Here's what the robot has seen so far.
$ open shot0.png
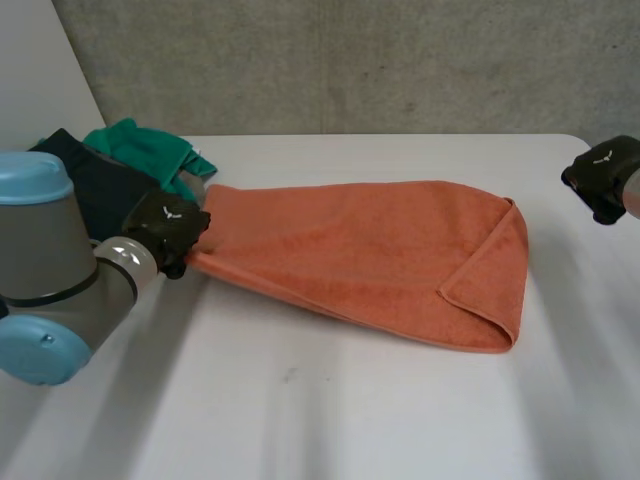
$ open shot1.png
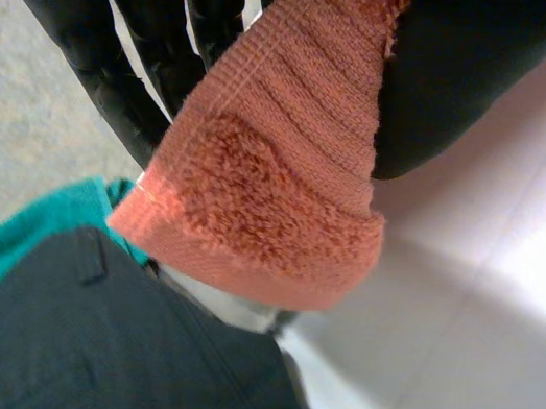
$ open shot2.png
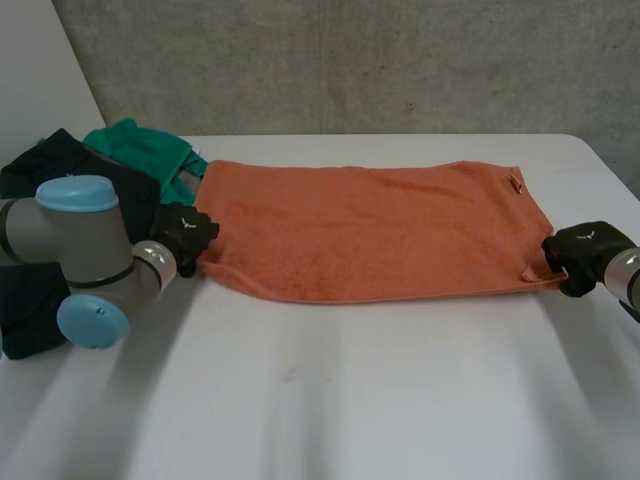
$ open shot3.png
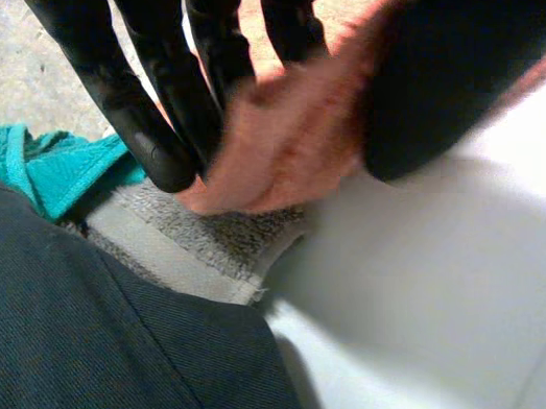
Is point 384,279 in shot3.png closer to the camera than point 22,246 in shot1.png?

yes

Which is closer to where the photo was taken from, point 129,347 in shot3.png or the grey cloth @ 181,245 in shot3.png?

point 129,347 in shot3.png

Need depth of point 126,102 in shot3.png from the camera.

11.6 centimetres

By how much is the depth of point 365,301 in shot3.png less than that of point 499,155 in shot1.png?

7.6 centimetres

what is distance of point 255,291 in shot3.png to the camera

14.5 centimetres

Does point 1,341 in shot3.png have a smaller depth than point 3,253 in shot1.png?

yes

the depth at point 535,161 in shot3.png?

11.3 centimetres

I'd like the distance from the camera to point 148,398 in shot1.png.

18.4 centimetres

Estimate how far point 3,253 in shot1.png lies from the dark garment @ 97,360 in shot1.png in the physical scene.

17.7 centimetres

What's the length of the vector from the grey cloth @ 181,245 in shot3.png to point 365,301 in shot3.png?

7.8 centimetres

